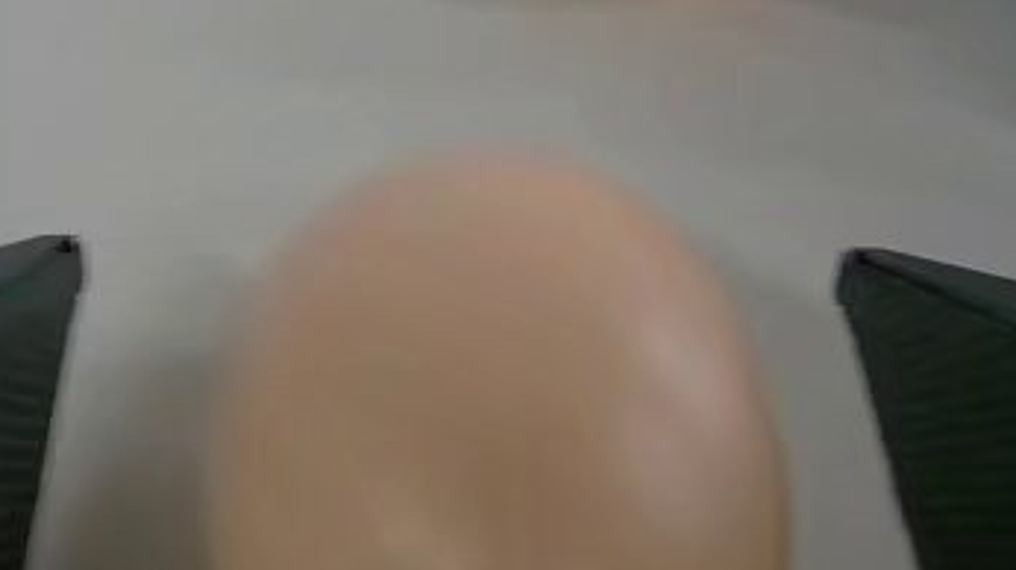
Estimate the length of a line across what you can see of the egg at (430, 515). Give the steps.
True size ~ 4.2 cm
Opposite edges: (207, 515), (785, 515)
Size in the image = 785 - 207 = 578 px
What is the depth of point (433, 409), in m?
0.080
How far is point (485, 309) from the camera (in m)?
0.084
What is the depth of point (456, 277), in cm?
8.6
